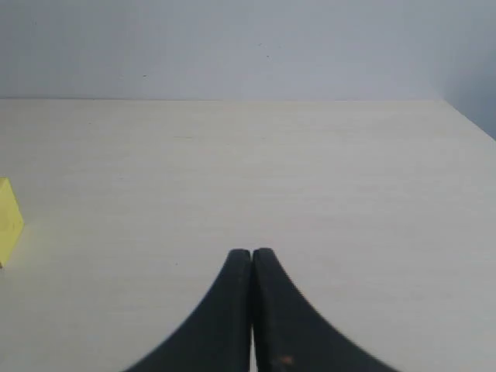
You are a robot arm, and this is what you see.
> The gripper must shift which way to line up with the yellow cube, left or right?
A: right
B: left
B: left
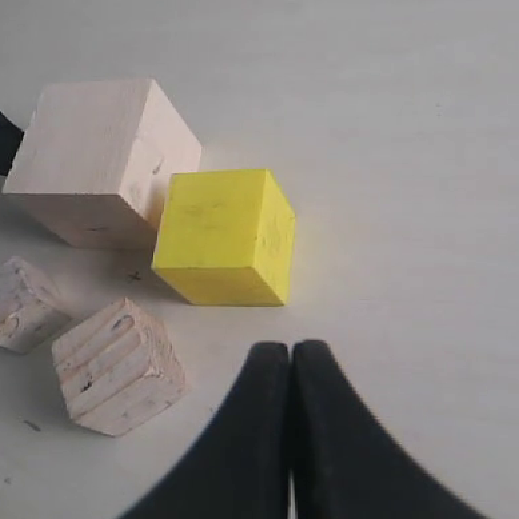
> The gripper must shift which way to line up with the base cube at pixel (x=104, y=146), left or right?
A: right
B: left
B: left
